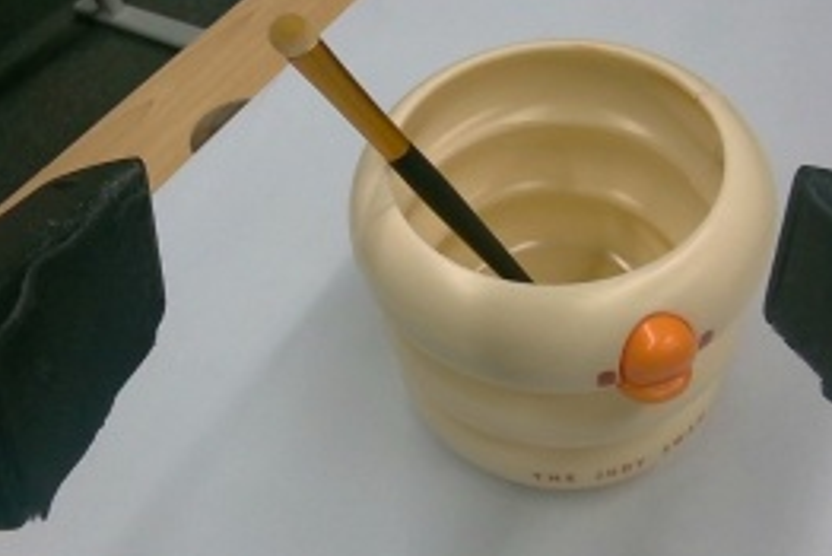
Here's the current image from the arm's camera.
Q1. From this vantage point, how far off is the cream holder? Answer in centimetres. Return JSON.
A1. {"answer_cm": 21.5}

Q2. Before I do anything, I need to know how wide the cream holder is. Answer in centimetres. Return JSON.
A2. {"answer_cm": 9.2}

